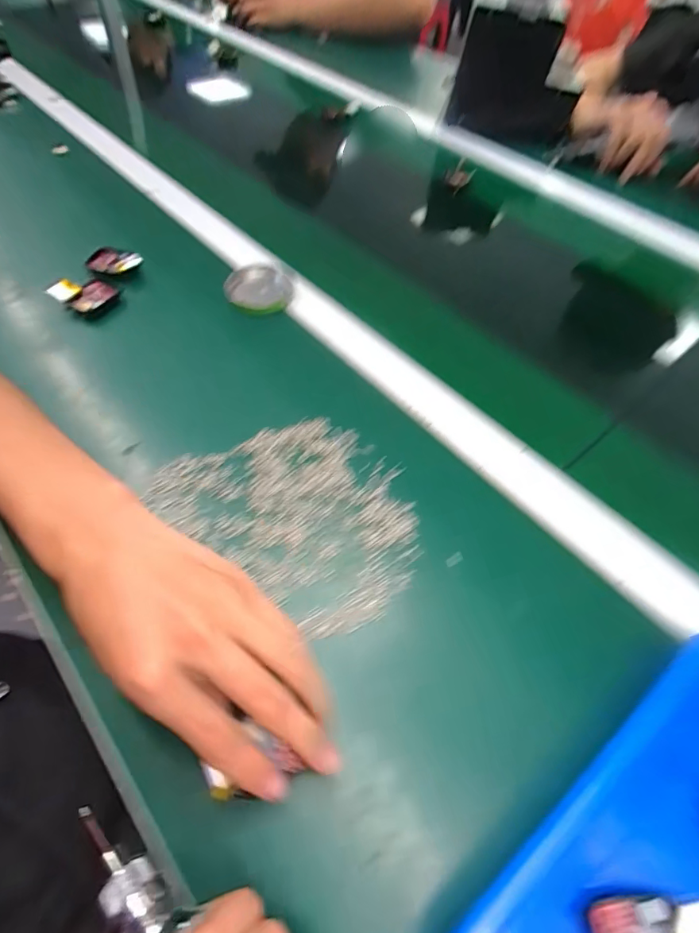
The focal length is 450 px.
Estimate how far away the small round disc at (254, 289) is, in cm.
44.7
